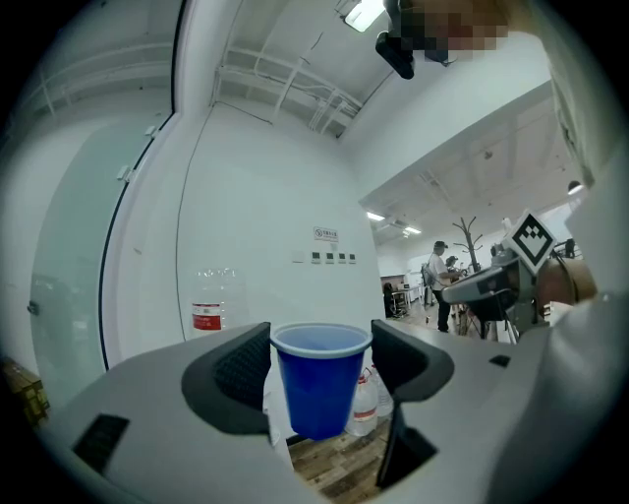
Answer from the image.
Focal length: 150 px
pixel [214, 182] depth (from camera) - 88 centimeters.
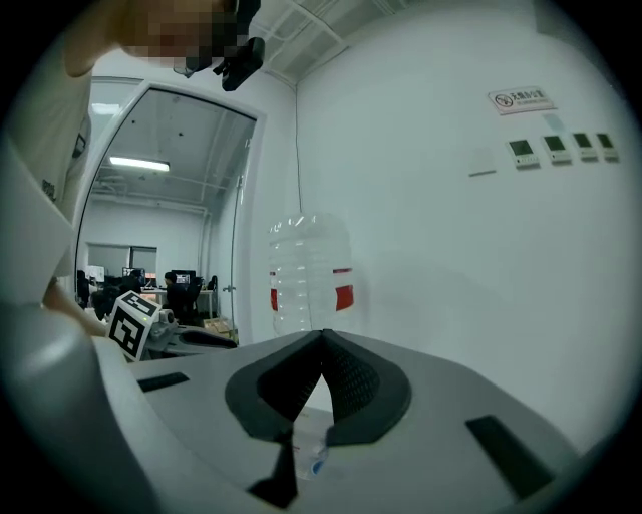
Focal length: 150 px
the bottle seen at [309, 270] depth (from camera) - 34 centimeters.
